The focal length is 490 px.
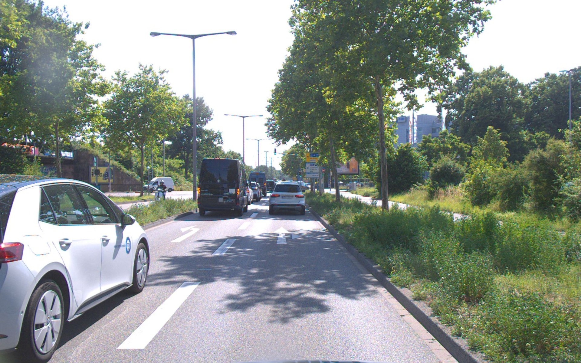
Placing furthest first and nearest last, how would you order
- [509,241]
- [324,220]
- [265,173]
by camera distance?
[265,173]
[324,220]
[509,241]

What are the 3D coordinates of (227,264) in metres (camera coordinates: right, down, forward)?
(-1.31, 1.58, 9.40)

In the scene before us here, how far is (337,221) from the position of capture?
1745 cm

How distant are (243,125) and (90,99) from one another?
34.4 meters

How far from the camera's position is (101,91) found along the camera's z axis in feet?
104

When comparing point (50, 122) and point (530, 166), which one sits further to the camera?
point (50, 122)

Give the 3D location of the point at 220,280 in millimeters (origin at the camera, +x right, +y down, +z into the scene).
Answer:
(-1189, 1550, 7770)

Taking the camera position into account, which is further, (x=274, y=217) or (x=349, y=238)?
(x=274, y=217)

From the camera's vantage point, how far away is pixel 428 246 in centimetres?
728

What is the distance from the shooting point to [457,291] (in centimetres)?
580

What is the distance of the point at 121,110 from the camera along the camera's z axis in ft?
152

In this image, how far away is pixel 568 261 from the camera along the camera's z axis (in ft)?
27.8

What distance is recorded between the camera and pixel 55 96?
2793 centimetres

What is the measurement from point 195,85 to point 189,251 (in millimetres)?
20453

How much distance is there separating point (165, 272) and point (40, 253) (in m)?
4.63

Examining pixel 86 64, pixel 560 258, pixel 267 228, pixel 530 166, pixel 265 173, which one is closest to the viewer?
pixel 560 258

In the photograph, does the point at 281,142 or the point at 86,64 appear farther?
the point at 281,142

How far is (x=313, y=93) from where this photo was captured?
2933cm

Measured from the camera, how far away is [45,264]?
404cm

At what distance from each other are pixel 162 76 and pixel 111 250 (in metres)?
48.4

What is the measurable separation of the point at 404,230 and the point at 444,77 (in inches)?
369

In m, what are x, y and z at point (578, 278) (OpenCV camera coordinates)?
(4.05, 1.37, 6.99)

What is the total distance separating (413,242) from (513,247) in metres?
1.70
